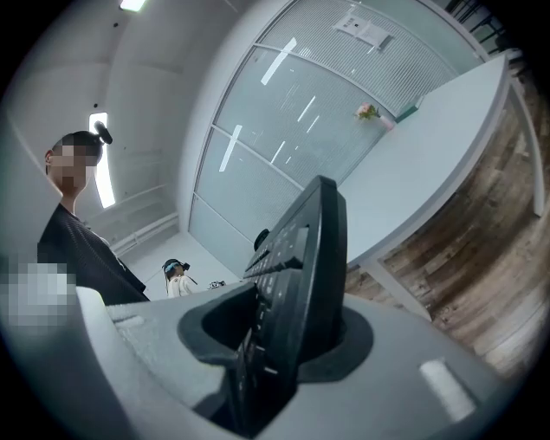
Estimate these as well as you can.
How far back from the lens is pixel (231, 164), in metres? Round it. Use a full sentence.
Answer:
Pixel (231, 164) appears at a camera distance of 1.51 metres.
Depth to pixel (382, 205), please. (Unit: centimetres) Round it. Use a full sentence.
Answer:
Pixel (382, 205) sits 39 centimetres from the camera.
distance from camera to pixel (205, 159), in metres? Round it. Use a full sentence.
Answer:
Along the camera's viewing axis, pixel (205, 159) is 1.63 metres out.
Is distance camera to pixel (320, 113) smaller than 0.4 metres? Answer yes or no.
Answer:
No
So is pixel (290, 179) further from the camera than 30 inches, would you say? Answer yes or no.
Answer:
Yes
